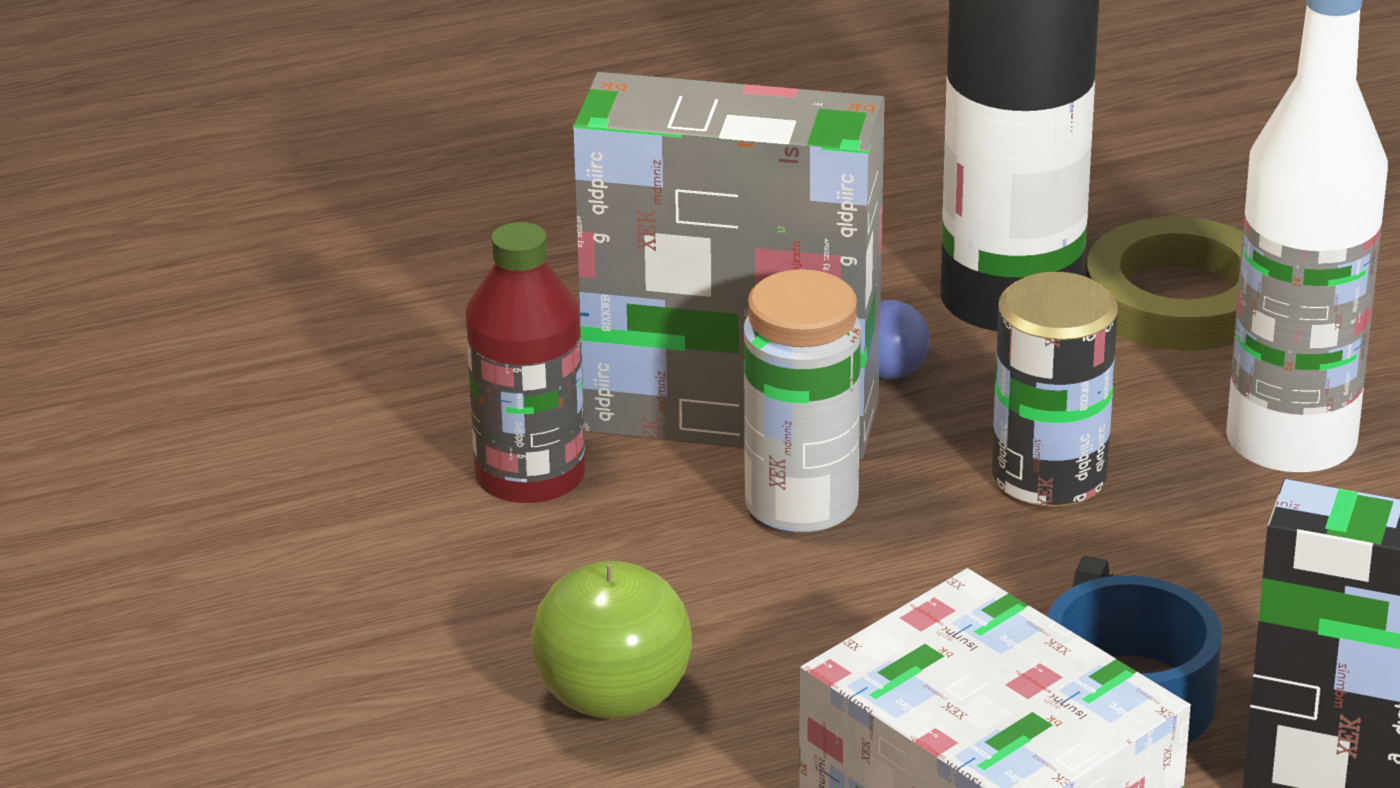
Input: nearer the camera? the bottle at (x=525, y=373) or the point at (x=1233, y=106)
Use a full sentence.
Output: From the camera's viewpoint, the closer of the bottle at (x=525, y=373) and the point at (x=1233, y=106) is the bottle at (x=525, y=373).
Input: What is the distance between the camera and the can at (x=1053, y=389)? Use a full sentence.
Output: The image puts the can at (x=1053, y=389) at a depth of 2.03 metres.
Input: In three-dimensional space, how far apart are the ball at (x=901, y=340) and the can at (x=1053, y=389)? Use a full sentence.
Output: Between the ball at (x=901, y=340) and the can at (x=1053, y=389), the distance is 0.15 metres.
